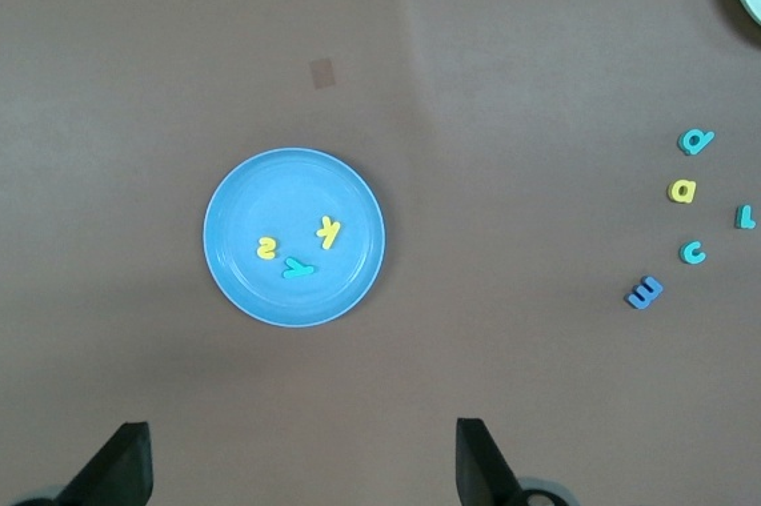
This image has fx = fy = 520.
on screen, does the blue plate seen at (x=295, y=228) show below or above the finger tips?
above

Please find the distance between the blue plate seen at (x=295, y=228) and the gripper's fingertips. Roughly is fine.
17in

